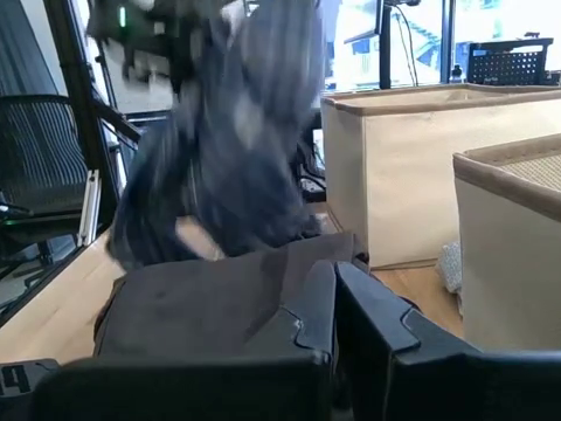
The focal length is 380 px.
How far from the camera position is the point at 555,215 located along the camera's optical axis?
0.392 ft

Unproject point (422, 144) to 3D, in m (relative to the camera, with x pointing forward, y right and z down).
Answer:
(0.438, 0.169, -0.078)

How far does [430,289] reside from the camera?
0.44 m

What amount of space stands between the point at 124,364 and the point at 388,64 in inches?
62.98

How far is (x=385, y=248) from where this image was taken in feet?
1.62

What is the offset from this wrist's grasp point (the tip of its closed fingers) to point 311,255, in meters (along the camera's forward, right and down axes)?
(0.215, 0.010, 0.019)

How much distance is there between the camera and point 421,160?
44.6cm

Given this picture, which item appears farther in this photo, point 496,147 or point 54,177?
point 54,177

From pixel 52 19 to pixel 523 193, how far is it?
0.77m

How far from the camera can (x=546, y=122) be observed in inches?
16.76

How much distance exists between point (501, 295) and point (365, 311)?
4.99 inches

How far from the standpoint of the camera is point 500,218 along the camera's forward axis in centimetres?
15.2

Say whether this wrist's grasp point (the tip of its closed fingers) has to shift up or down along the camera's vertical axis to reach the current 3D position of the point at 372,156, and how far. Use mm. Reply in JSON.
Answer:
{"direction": "up", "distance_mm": 84}

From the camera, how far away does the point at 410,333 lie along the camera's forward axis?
63 millimetres

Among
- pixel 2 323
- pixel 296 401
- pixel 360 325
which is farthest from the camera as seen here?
pixel 2 323

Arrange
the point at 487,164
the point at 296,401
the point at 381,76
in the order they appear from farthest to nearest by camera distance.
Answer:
the point at 381,76, the point at 487,164, the point at 296,401

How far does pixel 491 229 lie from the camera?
0.16 m

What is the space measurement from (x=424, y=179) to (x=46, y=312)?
0.50 meters

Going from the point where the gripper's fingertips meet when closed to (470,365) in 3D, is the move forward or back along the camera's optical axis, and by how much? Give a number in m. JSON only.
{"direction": "back", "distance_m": 0.071}

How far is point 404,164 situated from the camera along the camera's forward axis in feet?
1.47

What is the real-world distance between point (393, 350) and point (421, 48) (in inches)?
152.43

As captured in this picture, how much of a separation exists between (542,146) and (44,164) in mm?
2676

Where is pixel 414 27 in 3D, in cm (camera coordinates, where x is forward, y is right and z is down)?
(334.6, 121.3, -165.7)

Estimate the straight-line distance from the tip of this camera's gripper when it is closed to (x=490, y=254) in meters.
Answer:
0.10

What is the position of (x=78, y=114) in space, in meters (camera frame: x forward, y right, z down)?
(0.710, -0.367, -0.176)

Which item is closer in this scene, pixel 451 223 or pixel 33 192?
pixel 451 223

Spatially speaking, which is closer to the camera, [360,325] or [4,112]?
[360,325]
